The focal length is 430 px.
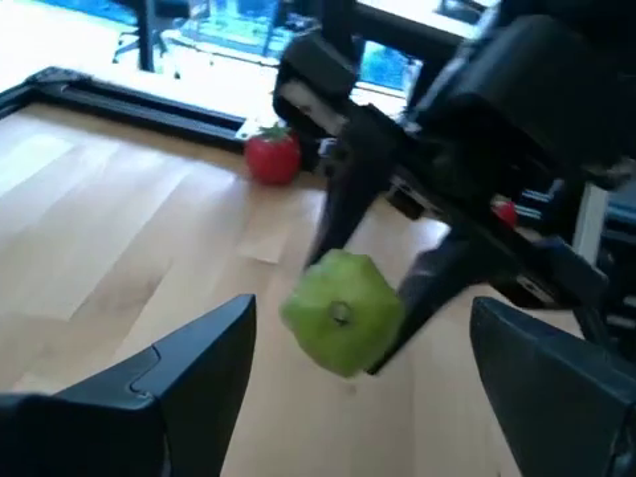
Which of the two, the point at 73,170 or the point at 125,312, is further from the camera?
the point at 73,170

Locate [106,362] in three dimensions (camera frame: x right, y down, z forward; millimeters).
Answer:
(-157, 92, 318)

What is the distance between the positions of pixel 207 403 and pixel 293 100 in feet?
0.49

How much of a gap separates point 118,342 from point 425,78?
0.70 meters

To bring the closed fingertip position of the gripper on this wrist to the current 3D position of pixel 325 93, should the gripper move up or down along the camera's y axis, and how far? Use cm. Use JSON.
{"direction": "up", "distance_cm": 8.1}

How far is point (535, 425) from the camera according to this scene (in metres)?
0.08

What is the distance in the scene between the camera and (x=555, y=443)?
0.07m

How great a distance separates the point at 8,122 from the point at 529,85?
1.986ft

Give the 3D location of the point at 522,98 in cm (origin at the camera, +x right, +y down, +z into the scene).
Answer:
(6.8, -4.6, 14.1)

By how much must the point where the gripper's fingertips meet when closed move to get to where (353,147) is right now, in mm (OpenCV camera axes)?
(3, -58, 70)

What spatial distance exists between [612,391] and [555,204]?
574 millimetres

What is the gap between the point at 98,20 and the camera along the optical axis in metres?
3.24

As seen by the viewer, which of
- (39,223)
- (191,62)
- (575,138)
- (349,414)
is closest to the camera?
(575,138)

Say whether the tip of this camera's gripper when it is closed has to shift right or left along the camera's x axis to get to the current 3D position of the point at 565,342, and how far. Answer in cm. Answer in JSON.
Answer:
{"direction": "right", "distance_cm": 3.3}

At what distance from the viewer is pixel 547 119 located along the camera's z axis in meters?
0.14

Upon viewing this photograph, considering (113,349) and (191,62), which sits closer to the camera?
(113,349)

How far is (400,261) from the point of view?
0.47m

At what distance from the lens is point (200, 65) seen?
2872 millimetres

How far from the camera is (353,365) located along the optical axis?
16.5 cm

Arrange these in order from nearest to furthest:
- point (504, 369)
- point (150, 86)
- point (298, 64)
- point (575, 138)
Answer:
point (504, 369) < point (575, 138) < point (298, 64) < point (150, 86)

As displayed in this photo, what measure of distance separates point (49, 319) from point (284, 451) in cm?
20.9

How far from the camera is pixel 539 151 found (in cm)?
15.1

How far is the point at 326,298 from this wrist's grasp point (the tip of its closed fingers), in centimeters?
5.1

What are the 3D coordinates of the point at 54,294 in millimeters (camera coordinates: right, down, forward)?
(-217, 46, 354)

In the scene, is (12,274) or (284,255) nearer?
(12,274)

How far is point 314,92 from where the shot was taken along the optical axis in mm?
182

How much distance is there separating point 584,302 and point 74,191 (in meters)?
0.47
